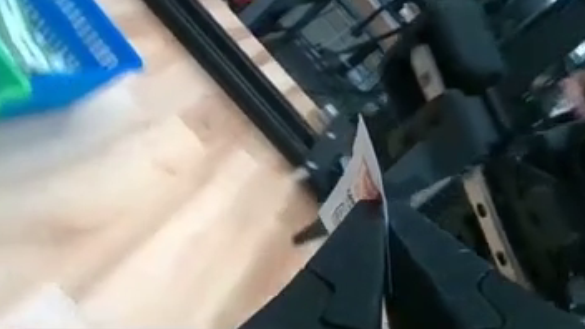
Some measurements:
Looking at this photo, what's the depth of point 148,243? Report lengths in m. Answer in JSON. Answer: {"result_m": 0.376}
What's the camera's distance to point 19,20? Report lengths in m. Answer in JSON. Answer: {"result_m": 0.376}
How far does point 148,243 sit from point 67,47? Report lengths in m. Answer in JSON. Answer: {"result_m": 0.159}
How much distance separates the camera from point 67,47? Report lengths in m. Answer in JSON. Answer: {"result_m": 0.405}
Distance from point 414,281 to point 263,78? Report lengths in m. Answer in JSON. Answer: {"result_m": 0.575}
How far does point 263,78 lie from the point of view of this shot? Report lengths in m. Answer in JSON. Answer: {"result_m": 0.639}
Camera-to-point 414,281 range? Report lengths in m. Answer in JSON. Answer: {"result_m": 0.078}
